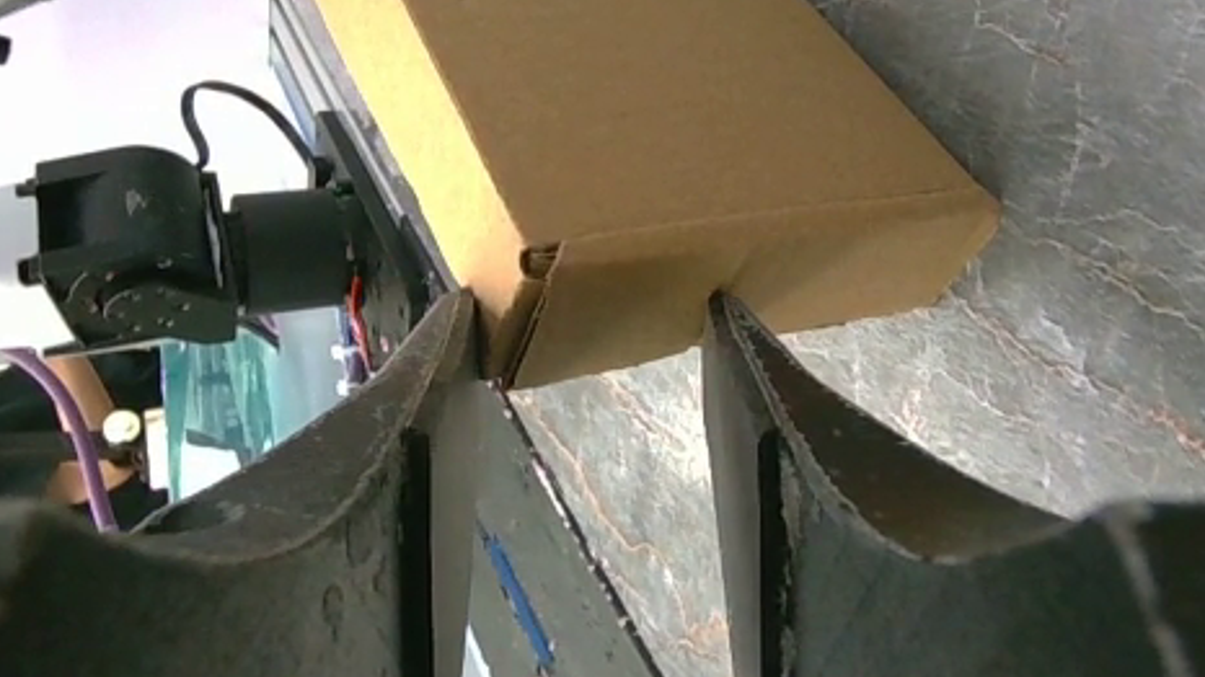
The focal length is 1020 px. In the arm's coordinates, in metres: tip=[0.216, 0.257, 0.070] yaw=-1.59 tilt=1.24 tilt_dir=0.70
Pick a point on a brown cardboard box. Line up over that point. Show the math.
Brown cardboard box: at (629, 127)
Where the gripper would land: (818, 291)
Error right in the picture ≈ 0.001 m
Error up in the picture ≈ 0.028 m
Picture right, in the arm's axes = (cos(yaw), sin(yaw)) = (cos(-1.59), sin(-1.59)) = (-0.019, -1.000)
Picture up, in the arm's axes = (-sin(yaw), cos(yaw)) = (1.000, -0.019)
Move = error right × picture right + error up × picture up = 0.001 × (-0.019, -1.000) + 0.028 × (1.000, -0.019) = (0.028, -0.002) m
Goal = tip + move = (0.216, 0.257) + (0.028, -0.002) = (0.244, 0.255) m
Distance to move = √(0.028² + (-0.002)²) = 0.028 m
Lined up before the move (within 0.02 m)? 0.028 ≥ 0.02, so no
